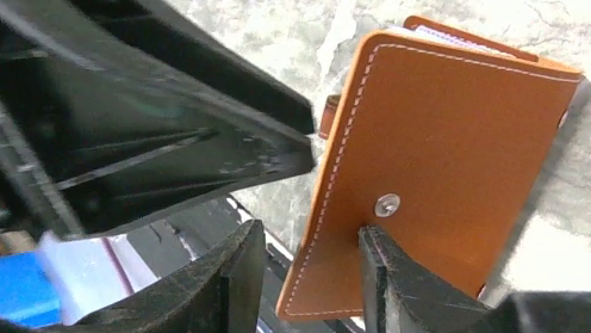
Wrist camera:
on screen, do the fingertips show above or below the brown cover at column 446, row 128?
Below

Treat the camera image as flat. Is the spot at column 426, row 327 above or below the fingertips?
Below

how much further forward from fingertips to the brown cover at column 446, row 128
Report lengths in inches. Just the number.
0.5

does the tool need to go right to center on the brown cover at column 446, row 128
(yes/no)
Yes

